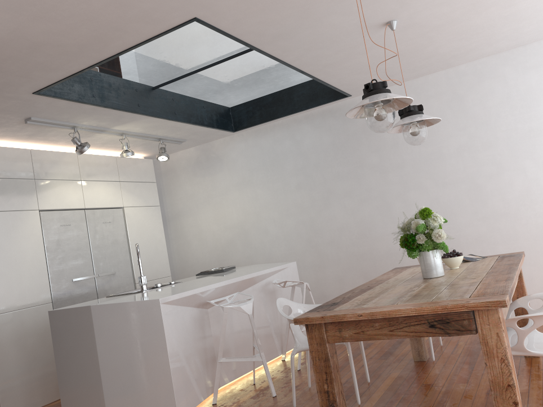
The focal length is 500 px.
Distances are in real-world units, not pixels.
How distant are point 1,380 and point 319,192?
358 centimetres

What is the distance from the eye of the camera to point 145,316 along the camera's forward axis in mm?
3415

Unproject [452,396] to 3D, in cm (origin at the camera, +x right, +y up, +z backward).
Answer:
(111, -118, -307)

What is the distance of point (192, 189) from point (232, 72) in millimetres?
2075

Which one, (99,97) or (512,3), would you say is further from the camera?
(99,97)

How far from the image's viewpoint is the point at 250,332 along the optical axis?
440cm

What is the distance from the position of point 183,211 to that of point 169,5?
405 centimetres

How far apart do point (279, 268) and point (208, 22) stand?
8.52 ft

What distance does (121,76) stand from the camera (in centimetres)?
448

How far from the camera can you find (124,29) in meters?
2.95

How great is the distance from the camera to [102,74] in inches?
169

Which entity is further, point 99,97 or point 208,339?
point 99,97

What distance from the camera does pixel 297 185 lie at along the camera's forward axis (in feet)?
19.0

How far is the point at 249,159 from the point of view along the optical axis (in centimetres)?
610

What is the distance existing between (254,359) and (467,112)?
123 inches

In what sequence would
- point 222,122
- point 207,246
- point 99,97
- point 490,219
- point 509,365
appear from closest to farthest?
point 509,365 → point 99,97 → point 490,219 → point 222,122 → point 207,246

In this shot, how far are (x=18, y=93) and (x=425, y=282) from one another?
311cm

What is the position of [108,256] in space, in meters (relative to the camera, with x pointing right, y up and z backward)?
(-1.82, -0.59, -5.58)

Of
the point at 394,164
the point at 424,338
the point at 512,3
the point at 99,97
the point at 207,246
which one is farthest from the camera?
the point at 207,246

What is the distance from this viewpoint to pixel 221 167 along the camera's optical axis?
6292 mm

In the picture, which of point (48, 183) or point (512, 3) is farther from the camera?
point (48, 183)

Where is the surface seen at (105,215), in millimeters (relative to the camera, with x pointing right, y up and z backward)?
(-1878, -140, -5647)

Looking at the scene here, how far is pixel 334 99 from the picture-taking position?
5402 millimetres
